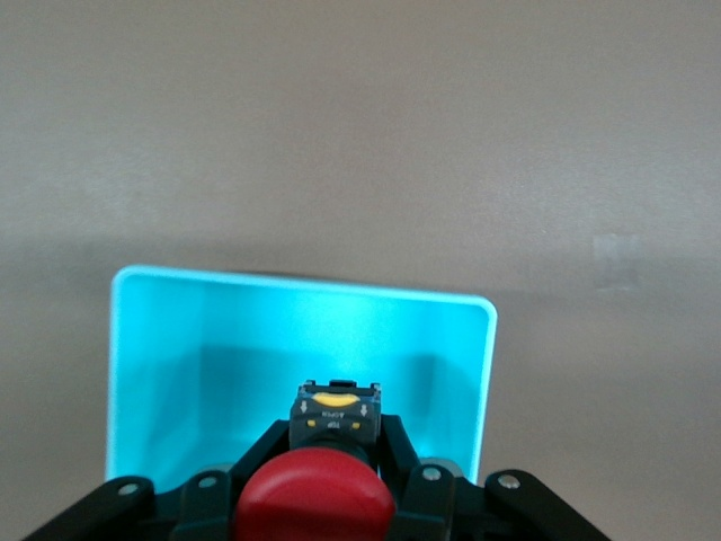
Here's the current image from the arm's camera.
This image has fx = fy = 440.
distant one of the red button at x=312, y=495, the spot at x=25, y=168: spot at x=25, y=168
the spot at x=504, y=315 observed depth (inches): 9.3
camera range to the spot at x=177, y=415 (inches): 8.7
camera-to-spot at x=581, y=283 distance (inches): 9.2
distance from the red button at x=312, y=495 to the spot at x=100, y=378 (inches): 7.6
